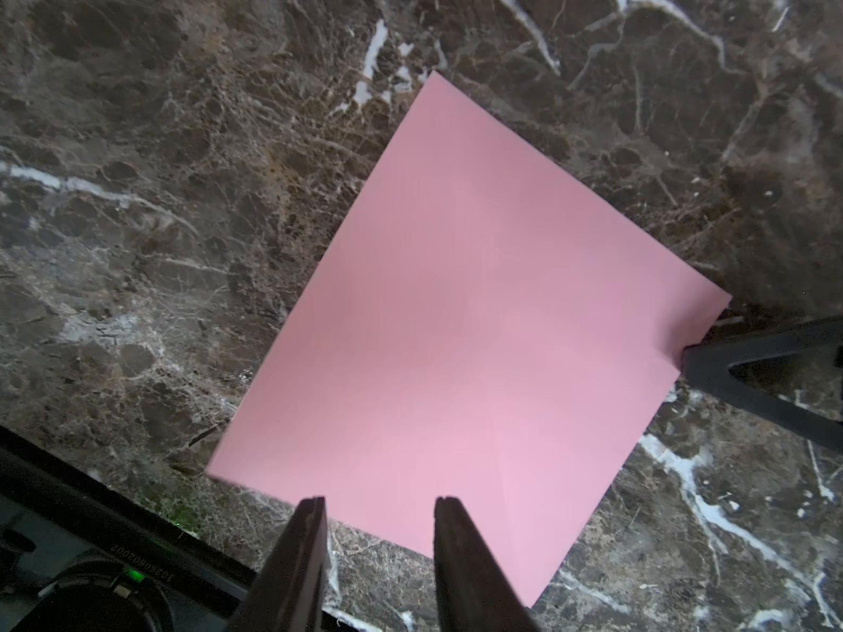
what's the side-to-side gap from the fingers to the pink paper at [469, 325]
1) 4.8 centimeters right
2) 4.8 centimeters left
1
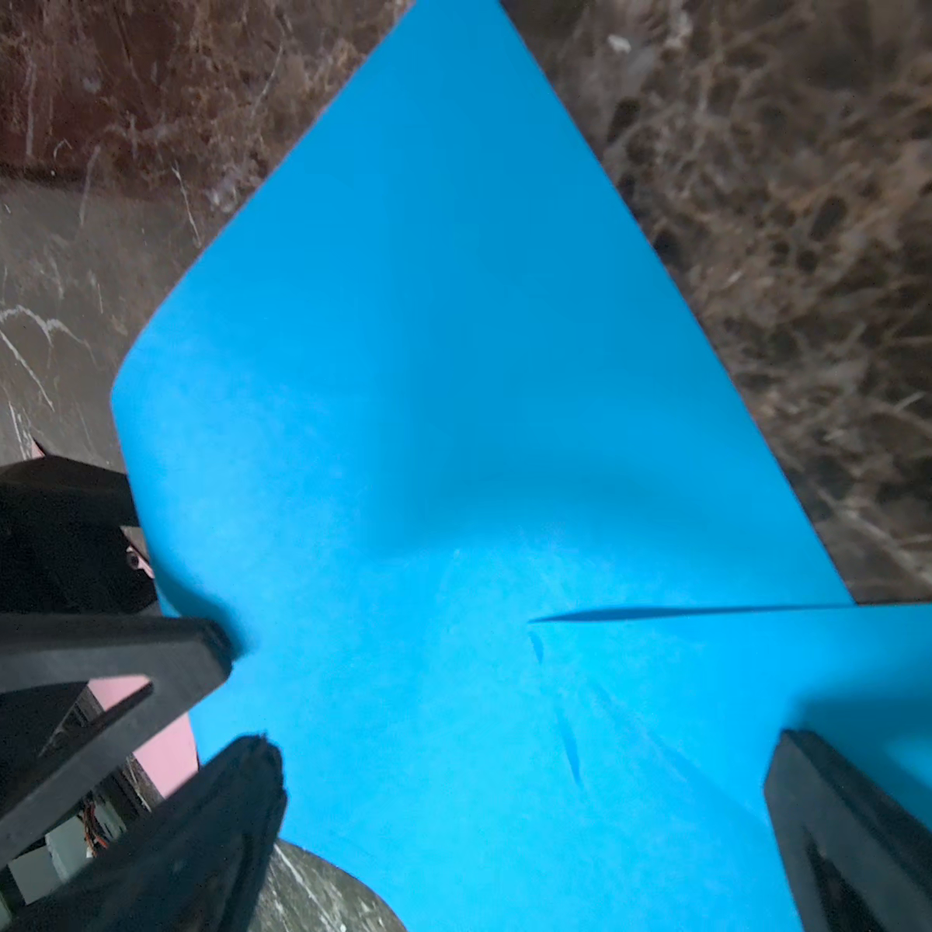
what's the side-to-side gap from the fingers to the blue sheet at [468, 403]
1.3 centimeters left.
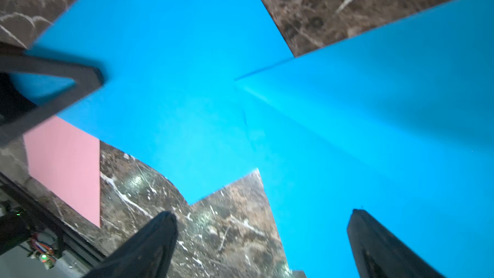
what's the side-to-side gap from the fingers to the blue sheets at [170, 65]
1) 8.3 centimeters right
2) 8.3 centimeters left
2
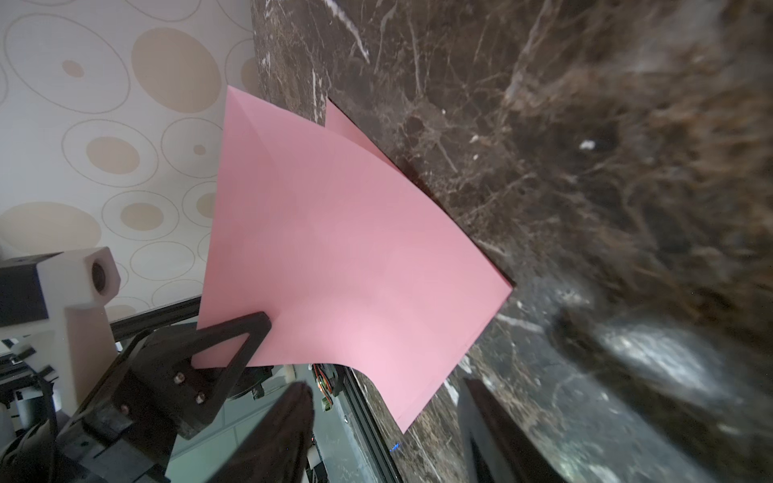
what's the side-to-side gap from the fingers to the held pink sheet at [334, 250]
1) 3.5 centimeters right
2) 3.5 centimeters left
2
